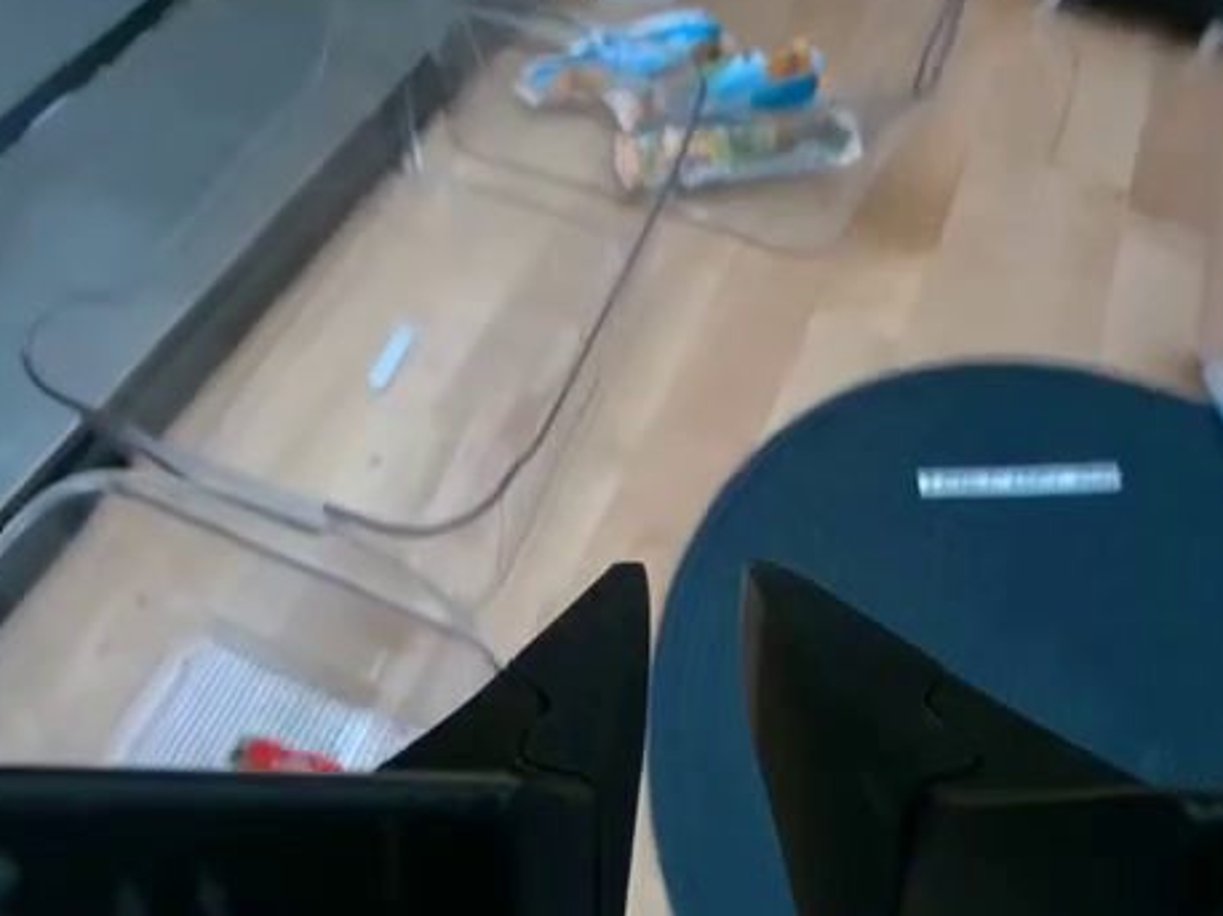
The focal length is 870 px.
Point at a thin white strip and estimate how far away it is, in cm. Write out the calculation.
Pixel: (1093, 479)
Endpoints: (919, 484), (1120, 478)
Span in pixels = √((1120 − 919)² + (484 − 478)²) = 201 px
True span ≈ 9.8 cm
Distance from the camera = focal length × true span / span in pixels = 870 × 9.8 / 201 = 42.4 cm
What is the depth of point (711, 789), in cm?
32.2
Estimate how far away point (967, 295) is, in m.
0.459
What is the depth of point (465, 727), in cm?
6.5
